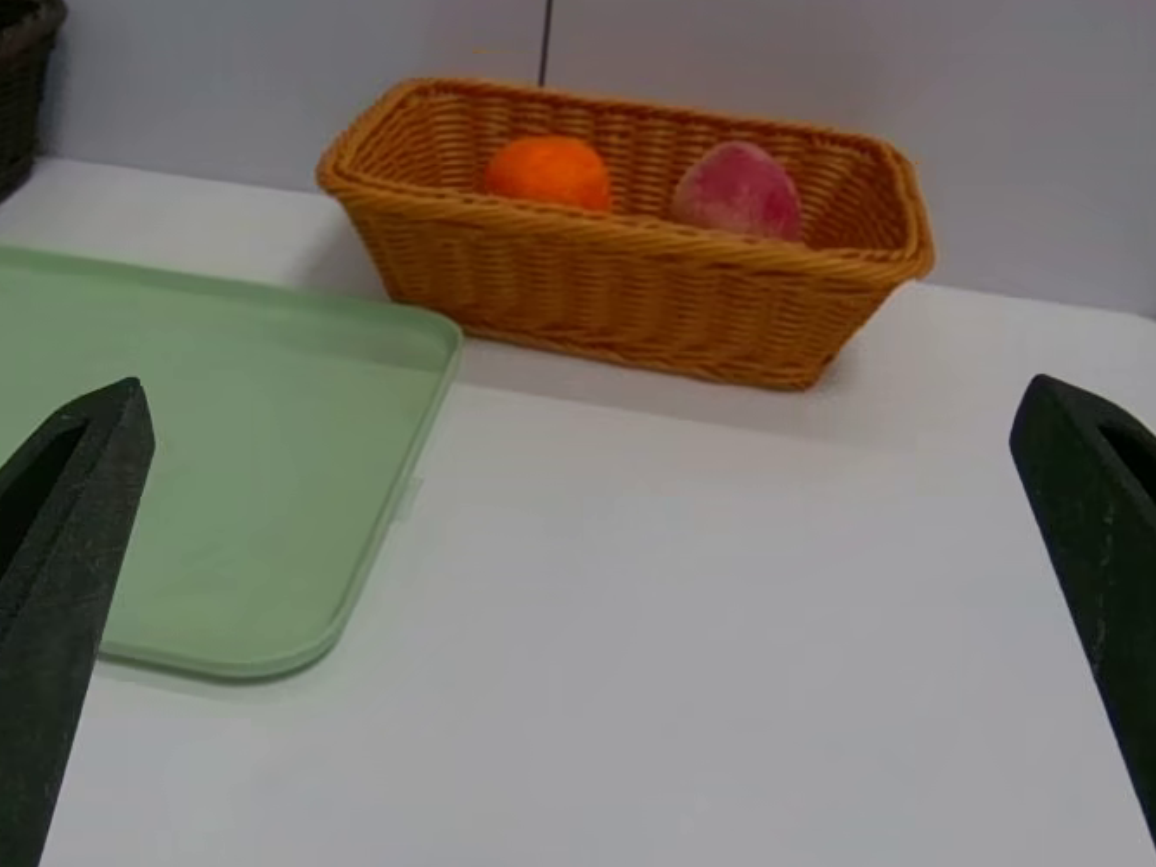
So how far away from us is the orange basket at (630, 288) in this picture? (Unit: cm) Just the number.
53.9
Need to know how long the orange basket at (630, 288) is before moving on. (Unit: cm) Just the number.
26.7
